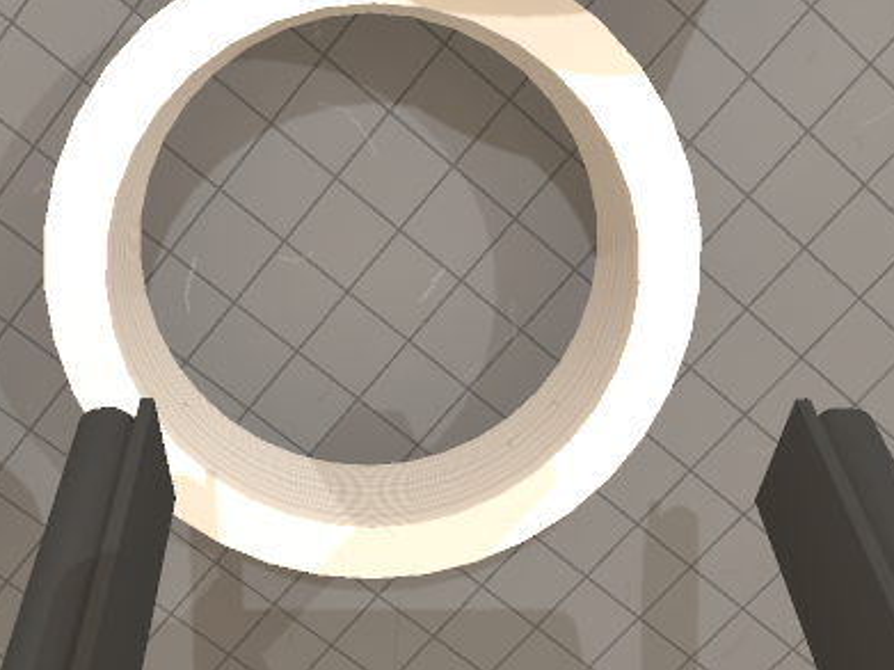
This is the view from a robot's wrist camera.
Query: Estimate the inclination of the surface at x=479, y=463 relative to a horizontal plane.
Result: Approx. 90°
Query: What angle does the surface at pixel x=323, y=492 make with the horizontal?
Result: Approx. 90°
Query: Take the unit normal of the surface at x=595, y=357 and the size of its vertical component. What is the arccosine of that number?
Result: Approx. 90°
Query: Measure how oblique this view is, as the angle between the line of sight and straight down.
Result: Approx. 17°
